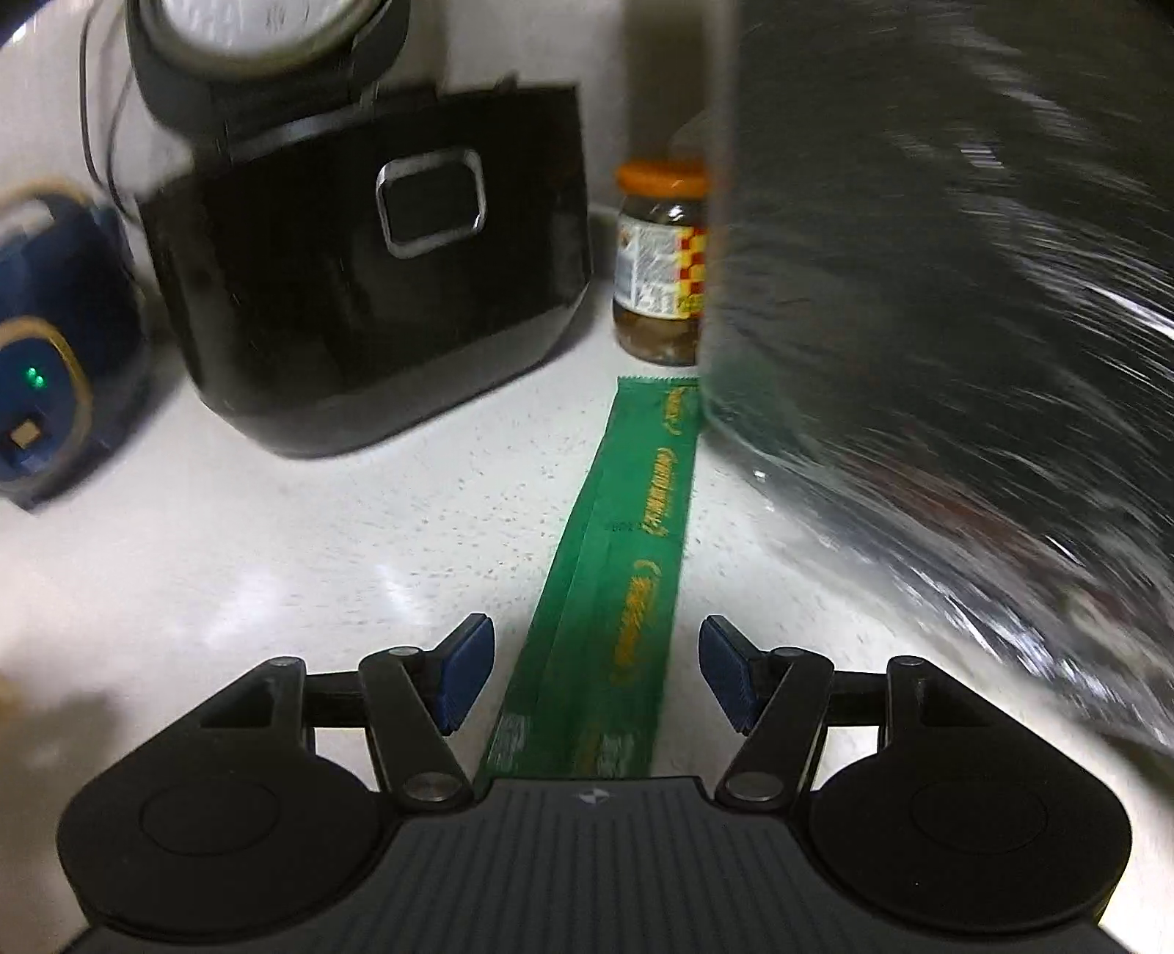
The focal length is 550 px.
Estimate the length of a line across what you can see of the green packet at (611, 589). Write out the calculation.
Actual span ≈ 4.7 cm
Opposite edges: (550, 569), (673, 609)
Span in pixels = sqrt((673 - 550)^2 + (609 - 569)^2) = 129 px
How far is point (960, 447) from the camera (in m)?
0.125
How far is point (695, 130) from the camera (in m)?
0.299
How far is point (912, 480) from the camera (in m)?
0.145
